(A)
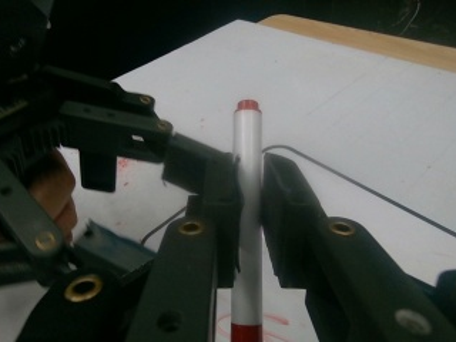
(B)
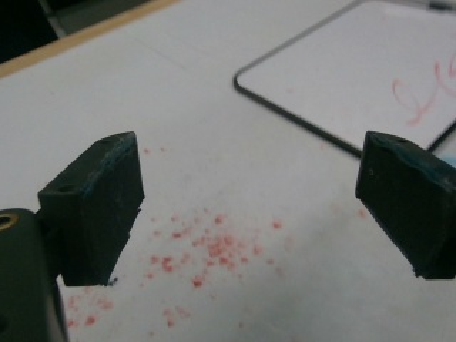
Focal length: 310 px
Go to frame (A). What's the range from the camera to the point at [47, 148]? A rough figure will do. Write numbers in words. One hundred thirty-nine millimetres.
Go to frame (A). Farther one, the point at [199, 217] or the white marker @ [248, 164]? The white marker @ [248, 164].
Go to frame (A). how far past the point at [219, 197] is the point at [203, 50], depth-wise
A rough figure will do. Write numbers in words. Three hundred eighty-seven millimetres.
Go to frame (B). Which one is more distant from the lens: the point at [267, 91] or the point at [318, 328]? The point at [267, 91].
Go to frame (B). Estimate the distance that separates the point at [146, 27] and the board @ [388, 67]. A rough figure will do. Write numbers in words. Two hundred sixty-nine millimetres.
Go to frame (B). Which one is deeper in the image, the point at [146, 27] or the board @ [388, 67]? The point at [146, 27].
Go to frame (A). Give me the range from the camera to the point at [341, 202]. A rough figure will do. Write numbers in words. Two hundred thirty-one millimetres.
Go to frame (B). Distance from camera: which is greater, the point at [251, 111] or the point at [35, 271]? The point at [251, 111].
